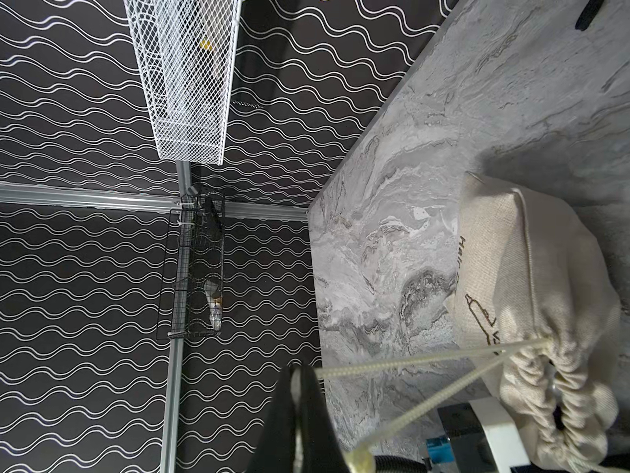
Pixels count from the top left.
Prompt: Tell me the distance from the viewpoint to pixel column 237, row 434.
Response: Roughly 26.8 inches

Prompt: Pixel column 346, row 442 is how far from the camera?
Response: Roughly 24.5 inches

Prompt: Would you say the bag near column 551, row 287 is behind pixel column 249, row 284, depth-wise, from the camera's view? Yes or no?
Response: No

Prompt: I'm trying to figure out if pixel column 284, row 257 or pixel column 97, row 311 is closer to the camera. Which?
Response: Pixel column 97, row 311

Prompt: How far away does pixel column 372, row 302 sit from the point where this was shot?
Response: Roughly 21.7 inches

